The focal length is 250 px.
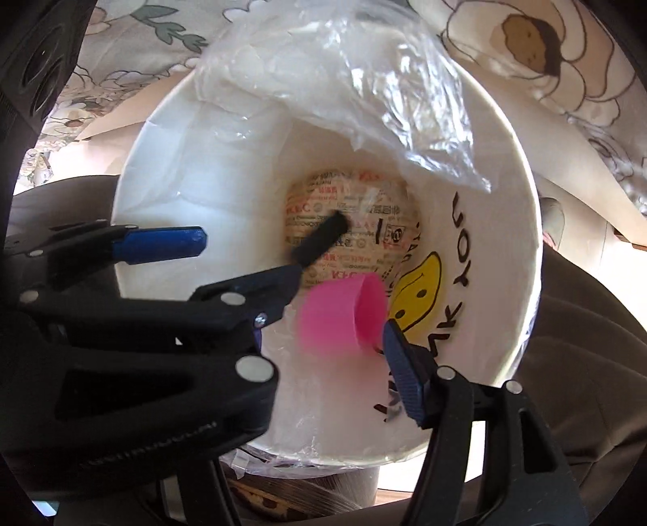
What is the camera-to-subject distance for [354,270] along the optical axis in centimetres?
36.4

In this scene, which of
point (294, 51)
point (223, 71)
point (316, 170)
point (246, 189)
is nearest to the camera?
point (294, 51)

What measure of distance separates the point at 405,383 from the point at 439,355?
0.258 ft

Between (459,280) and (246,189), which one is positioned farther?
(246,189)

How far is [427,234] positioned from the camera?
0.827 ft

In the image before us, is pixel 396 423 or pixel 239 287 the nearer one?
pixel 239 287

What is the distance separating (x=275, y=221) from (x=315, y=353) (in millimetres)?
197

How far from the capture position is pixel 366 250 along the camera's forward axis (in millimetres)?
357

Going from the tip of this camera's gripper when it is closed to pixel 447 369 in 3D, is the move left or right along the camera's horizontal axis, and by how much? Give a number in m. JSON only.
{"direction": "right", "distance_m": 0.043}

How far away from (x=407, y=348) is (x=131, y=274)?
18.4 cm

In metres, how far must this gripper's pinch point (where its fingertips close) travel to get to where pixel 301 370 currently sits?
0.085

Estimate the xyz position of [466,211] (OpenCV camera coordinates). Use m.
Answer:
(0.096, -0.035, 0.141)

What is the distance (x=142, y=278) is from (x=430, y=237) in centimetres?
26.9

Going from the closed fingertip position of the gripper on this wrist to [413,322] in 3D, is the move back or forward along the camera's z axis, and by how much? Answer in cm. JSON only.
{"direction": "forward", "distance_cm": 5.9}

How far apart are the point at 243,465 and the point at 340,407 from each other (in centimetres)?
7.9

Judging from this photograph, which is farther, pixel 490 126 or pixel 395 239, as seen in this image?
pixel 395 239

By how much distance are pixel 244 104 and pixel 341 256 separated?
0.880 ft

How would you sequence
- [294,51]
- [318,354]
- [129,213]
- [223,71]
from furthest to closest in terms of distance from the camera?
[318,354]
[129,213]
[223,71]
[294,51]

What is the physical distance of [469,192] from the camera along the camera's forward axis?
128mm

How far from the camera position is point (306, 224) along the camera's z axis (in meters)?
0.370

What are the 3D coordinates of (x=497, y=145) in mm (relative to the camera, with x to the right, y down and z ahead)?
(65, -44, 66)

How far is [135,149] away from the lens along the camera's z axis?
0.113 m

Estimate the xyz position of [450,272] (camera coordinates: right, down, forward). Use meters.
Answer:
(0.101, 0.006, 0.174)

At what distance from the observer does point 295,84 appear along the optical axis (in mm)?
68

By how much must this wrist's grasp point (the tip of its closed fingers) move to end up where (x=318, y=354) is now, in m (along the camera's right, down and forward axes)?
(-0.003, 0.043, 0.083)

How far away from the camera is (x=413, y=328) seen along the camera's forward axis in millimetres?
185

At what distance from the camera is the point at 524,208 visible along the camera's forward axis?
7.3 centimetres
